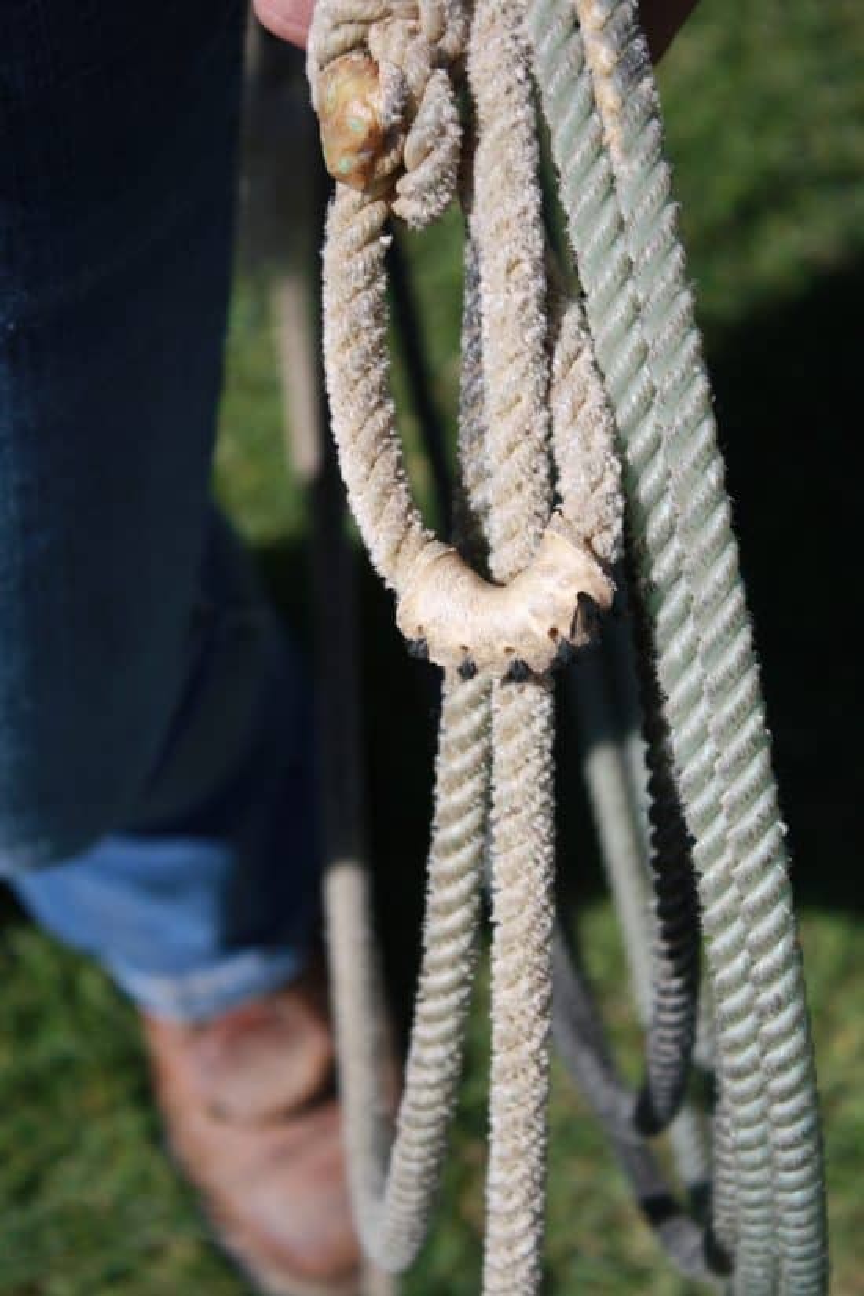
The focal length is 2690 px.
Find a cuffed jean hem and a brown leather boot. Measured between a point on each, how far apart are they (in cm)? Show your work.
Cuffed jean hem: at (211, 984), depth ≈ 192.4 cm
Brown leather boot: at (264, 1136), depth ≈ 194.2 cm
Difference in the image plane ≈ 11.8 cm
Depth difference = 194.2 − 192.4 = 1.8 cm
Distance = √(difference in the image plane² + depth difference²) = √(11.8² + 1.8²) = 11.9 cm
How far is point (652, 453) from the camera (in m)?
1.17
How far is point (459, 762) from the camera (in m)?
1.22
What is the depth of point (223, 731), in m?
1.78
